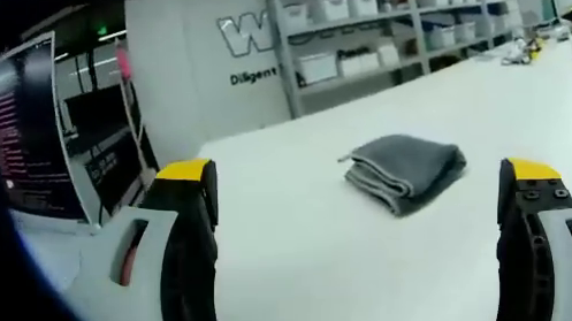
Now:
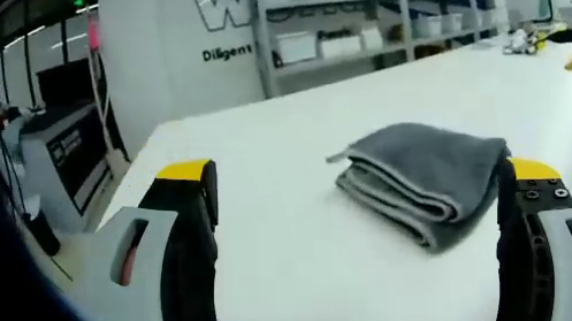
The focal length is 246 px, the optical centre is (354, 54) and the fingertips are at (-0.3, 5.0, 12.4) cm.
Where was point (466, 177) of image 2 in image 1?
[421, 168]
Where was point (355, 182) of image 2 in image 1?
[356, 175]
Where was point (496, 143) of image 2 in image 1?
[450, 146]
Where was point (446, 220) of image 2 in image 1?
[405, 195]
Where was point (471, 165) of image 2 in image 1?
[428, 161]
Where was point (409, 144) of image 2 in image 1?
[392, 149]
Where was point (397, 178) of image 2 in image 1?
[380, 170]
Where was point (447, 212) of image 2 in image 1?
[404, 190]
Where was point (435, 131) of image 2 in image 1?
[412, 140]
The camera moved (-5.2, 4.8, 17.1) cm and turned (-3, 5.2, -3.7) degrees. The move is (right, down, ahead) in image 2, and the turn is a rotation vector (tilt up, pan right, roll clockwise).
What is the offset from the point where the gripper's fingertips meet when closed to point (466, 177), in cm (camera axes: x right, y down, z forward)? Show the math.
In image 1: (421, 168)
Lens distortion: too large to triangulate
Estimated depth ≈ 22.5 cm
Right of the camera ≈ 12.4 cm
Down from the camera ≈ 13.6 cm
From the fingertips = (right, down, depth) - fingertips = (12.4, 13.6, 22.5) - (-0.3, 5.0, 12.4) = (12.7, 8.6, 10.1) cm
Would the fingertips close on that exact spot? no
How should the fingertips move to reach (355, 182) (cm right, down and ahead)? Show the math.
In image 1: (356, 175)
Lens distortion: large, but it mostly cancels out here
Corrected for the turn = (356, 175) rotated by (3, -5.2, 3.7) degrees = (327, 159)
Shift in x = 327 - 355 = -28 px
Pixels from centre = 327 - 354 = -27 px
Depth = (focal length × move right - pixels from centre × move ahead) / shift = (246 × (-5.2) - (-27) × 17.1) / (-28) = (-1279.2 - (-461.7)) / (-28) = -817.5 / (-28) = 29.2 cm
Right of the camera ≈ 0.1 cm
Down from the camera ≈ 16.8 cm
From the fingertips = (right, down, depth) - fingertips = (0.1, 16.8, 29.2) - (-0.3, 5.0, 12.4) = (0.4, 11.8, 16.8) cm
Would the fingertips close on that exact spot? no
